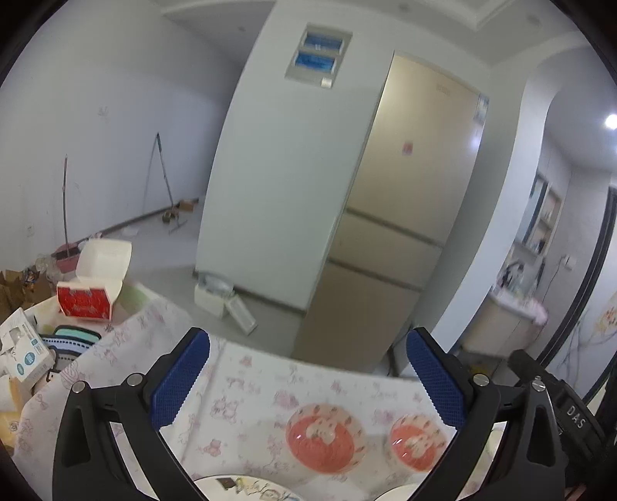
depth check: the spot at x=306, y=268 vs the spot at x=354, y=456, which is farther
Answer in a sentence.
The more distant is the spot at x=306, y=268.
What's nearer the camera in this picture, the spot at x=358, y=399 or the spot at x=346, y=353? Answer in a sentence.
The spot at x=358, y=399 is nearer.
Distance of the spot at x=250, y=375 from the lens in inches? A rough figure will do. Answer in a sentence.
The spot at x=250, y=375 sits about 16 inches away.
